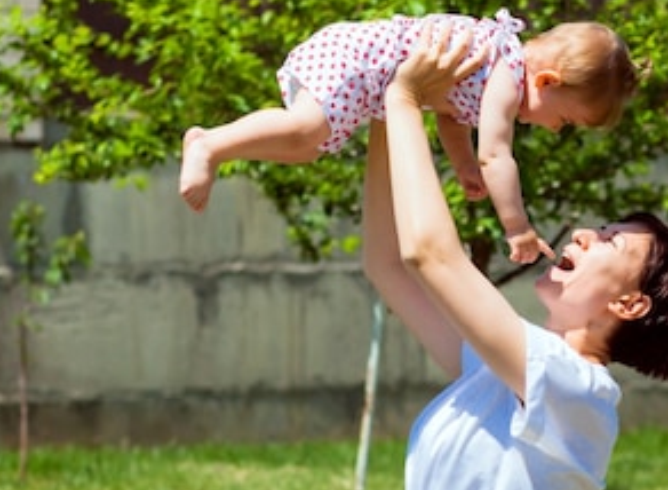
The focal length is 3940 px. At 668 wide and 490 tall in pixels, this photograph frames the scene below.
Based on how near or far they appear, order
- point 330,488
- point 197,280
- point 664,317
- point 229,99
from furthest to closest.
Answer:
1. point 197,280
2. point 330,488
3. point 229,99
4. point 664,317

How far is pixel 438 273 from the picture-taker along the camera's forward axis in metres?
8.09

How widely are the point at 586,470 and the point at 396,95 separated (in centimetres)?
92

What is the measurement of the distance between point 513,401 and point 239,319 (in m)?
15.9

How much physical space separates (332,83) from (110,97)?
243 inches

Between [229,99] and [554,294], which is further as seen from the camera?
[229,99]

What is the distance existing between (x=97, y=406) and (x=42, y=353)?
573 millimetres

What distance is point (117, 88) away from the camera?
15449 millimetres

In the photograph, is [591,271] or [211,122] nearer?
[591,271]

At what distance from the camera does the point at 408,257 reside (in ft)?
26.7

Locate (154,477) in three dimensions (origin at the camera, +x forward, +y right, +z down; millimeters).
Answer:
(20597, -938, 1213)

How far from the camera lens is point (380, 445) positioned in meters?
23.9

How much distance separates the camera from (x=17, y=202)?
23040mm

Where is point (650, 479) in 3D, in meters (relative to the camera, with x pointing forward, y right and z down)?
(21.15, 1.71, 1.26)

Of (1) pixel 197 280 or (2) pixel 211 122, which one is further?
(1) pixel 197 280

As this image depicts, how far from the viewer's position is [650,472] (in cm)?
2181

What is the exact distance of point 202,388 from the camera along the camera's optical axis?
24089 mm

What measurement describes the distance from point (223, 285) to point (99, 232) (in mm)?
1011

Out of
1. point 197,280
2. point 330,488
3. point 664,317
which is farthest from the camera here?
point 197,280

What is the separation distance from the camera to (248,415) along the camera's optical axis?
24.3 meters

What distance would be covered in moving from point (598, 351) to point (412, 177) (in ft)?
2.00

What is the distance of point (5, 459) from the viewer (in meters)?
22.0

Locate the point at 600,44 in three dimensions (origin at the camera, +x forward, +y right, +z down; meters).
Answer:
(9.93, 0.67, -0.50)
